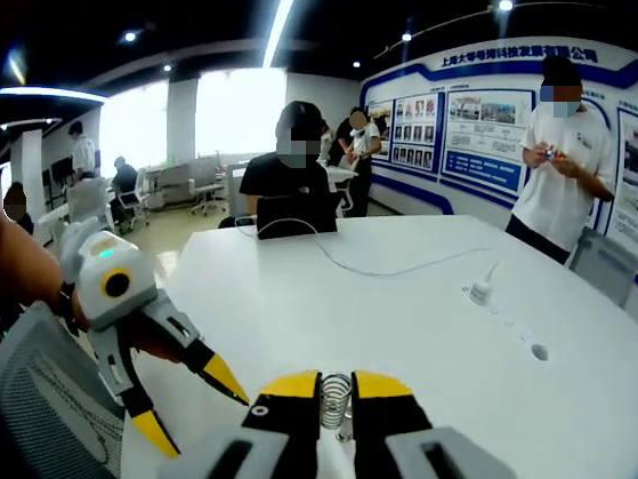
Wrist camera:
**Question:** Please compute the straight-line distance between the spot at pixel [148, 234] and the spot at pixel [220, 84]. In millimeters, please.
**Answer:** About 2992 mm.

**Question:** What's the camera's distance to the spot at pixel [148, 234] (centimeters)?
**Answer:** Somewhere near 285.3 cm.

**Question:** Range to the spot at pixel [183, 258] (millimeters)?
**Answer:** 528 mm from the camera.

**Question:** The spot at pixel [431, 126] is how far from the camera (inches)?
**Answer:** Depth: 103.2 in.

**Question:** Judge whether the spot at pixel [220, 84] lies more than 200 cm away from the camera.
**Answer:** yep

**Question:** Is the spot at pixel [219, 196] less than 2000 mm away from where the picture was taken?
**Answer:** nope

